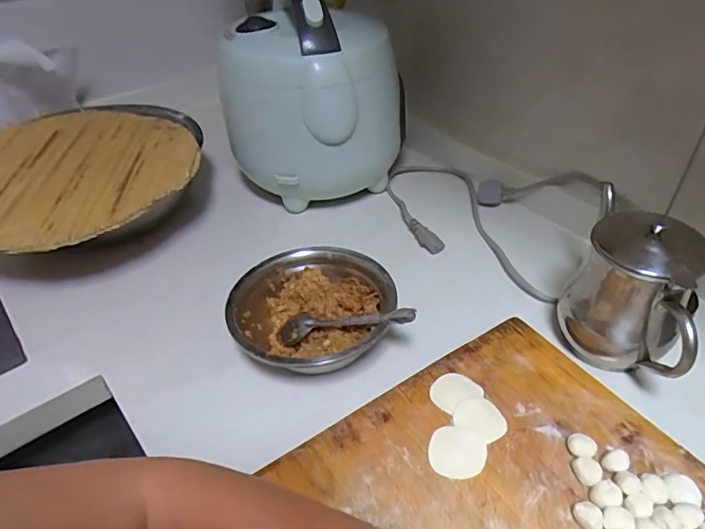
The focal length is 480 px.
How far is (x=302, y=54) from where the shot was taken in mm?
619

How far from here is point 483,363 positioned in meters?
0.475

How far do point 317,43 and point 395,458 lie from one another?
50.1 centimetres

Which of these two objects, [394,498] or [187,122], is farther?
[187,122]

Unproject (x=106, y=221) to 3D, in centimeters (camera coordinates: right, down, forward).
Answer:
(-27.0, -4.4, 57.3)

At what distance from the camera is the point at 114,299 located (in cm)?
64.2

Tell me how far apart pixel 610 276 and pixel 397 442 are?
0.260 m

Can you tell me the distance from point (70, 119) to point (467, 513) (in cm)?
77.2

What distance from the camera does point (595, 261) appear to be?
45.7 centimetres

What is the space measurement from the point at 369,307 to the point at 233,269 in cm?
22.1

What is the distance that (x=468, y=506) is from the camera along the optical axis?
368 mm

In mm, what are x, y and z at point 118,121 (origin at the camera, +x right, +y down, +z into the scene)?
(-345, -208, 784)

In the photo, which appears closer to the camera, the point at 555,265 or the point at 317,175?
the point at 555,265

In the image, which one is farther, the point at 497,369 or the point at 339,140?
the point at 339,140

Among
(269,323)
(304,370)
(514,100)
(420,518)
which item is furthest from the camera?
(514,100)

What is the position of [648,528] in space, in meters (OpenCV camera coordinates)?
(0.226, 0.201, 0.328)

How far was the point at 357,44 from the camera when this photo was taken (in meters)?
0.661

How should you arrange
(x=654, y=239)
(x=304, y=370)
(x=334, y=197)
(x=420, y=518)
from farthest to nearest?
(x=334, y=197) → (x=304, y=370) → (x=654, y=239) → (x=420, y=518)

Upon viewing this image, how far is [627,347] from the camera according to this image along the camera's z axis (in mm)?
459

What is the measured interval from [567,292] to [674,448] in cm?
18.4

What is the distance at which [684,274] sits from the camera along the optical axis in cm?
40.0

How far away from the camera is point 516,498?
0.368 metres

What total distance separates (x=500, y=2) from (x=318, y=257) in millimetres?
900
